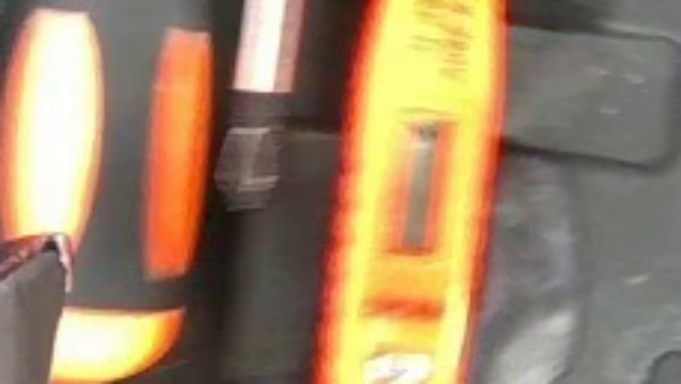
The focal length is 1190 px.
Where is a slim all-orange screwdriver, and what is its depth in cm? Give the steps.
Pixel: (420, 120)
Edge pixels: (352, 82), (503, 102)
Size in the image = √((503 - 352)² + (102 - 82)²) = 152 px
Actual size ≈ 1.9 cm
Depth = focal length · actual size / size in the image = 1190 · 1.9 / 152 = 14.9 cm
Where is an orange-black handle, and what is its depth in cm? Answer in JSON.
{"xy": [105, 66], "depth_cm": 14.0}
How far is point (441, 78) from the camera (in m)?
0.148
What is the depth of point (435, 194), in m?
0.147
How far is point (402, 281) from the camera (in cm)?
14.7
